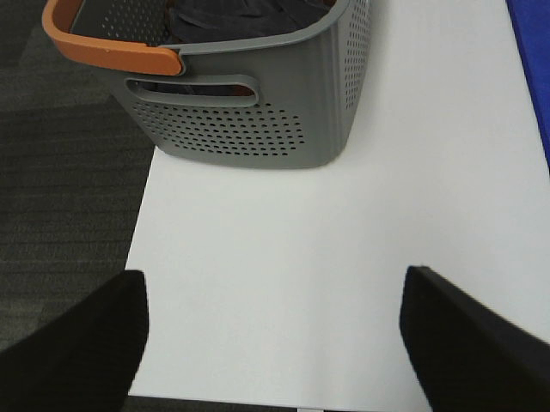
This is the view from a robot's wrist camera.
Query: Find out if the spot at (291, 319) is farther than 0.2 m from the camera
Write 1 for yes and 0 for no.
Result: 1
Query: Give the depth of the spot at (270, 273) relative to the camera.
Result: 41.4 cm
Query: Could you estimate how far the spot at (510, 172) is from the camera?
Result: 41.8 cm
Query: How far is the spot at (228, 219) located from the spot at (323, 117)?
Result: 15.3 cm
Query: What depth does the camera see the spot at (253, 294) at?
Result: 40.6 cm
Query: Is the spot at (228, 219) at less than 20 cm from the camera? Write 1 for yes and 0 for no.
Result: 0
